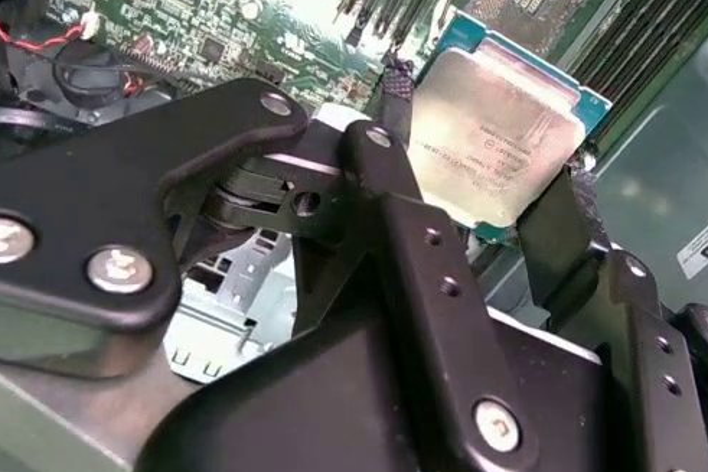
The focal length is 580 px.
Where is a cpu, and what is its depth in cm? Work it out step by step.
Position in the image: (501, 142)
Edge pixels: (417, 87), (554, 174)
Span in the image = √((554 − 417)² + (174 − 87)²) = 162 px
Real span ≈ 4.2 cm
Distance = focal length × real span / span in the image = 580 × 4.2 / 162 = 15.0 cm
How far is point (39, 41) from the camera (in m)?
0.301
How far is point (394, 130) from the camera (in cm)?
12.3
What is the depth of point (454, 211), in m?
0.156
